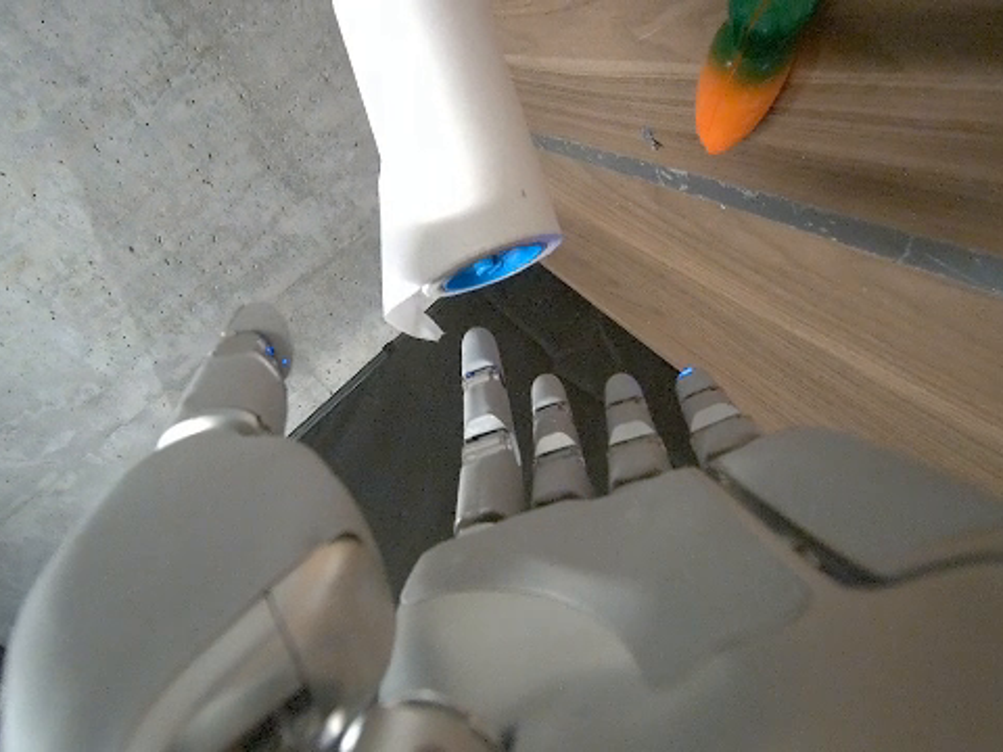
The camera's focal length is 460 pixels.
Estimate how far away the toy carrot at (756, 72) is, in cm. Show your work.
Actual size ≈ 3.6 cm
Endpoints: (711, 52), (784, 85)
Apparent size = sqrt((784 - 711)^2 + (85 - 52)^2) = 80 px
Distance from the camera = focal length * actual size / apparent size = 460 * 3.6 / 80 = 20.7 cm
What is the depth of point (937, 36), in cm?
17.0
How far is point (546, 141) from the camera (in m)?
0.507
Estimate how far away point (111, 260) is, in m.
0.799
